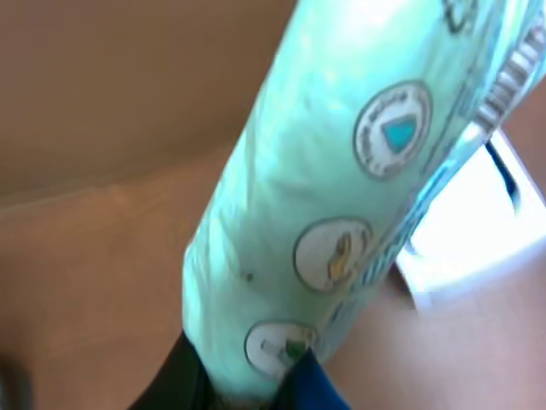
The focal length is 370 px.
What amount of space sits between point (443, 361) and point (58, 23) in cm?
34.4

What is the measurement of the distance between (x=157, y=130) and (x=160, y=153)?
0.041 metres

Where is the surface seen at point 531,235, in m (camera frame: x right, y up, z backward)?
(0.150, -0.018, -0.227)

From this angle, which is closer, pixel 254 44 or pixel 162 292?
pixel 254 44

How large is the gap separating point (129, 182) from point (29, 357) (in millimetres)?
208

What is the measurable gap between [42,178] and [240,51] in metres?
0.270

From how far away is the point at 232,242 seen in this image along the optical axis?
6.1 cm

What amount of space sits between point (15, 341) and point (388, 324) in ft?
1.235

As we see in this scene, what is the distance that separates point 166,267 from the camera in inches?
13.85

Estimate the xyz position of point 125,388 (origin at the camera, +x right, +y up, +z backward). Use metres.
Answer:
(-0.133, -0.166, -0.322)

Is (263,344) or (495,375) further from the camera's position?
(495,375)

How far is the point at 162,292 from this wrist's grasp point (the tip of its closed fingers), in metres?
0.271

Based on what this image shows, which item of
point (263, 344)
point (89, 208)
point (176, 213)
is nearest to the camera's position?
point (263, 344)

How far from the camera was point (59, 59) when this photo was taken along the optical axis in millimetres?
249

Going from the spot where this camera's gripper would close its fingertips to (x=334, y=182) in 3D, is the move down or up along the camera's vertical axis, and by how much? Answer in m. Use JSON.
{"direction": "up", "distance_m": 0.037}

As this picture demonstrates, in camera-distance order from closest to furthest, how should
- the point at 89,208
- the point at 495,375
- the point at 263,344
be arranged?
the point at 263,344
the point at 495,375
the point at 89,208

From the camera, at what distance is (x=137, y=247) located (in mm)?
368

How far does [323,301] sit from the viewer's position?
2.50 inches

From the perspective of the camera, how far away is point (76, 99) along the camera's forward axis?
0.288 metres

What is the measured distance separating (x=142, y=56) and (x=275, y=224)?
25.2 centimetres

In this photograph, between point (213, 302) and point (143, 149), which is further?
point (143, 149)

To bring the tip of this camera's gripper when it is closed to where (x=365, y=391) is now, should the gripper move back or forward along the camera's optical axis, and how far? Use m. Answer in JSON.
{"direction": "forward", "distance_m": 0.180}

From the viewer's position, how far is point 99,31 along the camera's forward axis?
0.771 ft

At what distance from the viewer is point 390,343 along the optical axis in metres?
0.280

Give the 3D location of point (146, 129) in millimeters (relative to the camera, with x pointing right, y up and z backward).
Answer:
(-120, 72, -341)

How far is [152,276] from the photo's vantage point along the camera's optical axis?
0.352 m

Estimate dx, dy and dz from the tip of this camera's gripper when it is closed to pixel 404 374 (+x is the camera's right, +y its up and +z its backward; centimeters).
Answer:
(10.3, -8.7, -17.7)
